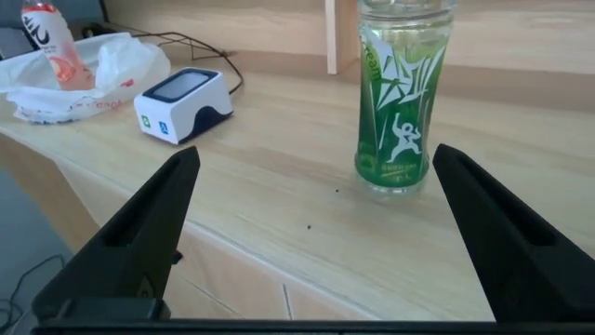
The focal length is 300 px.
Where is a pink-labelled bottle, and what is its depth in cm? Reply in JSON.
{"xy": [46, 33], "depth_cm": 56.2}
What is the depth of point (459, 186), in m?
0.101
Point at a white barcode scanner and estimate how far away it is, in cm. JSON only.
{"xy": [181, 100], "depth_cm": 39.1}
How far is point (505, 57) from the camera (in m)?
0.469
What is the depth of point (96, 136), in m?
0.473
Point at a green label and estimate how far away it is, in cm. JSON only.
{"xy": [402, 94], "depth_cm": 22.3}
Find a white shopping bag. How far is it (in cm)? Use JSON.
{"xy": [130, 73], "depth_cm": 54.4}
